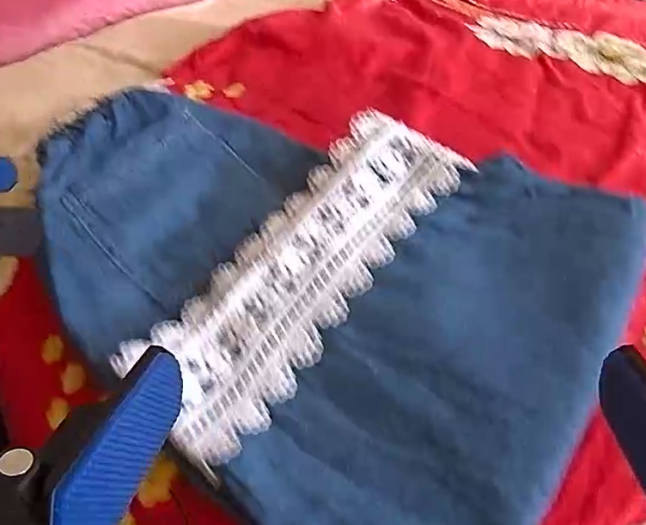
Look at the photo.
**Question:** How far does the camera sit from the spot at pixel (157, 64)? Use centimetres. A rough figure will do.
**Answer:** 50 cm

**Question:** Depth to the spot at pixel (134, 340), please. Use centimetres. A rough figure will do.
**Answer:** 24 cm

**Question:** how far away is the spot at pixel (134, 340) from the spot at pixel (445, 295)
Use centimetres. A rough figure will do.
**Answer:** 15 cm

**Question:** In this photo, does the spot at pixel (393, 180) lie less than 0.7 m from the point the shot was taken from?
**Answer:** Yes

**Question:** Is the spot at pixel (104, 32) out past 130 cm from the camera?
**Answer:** No

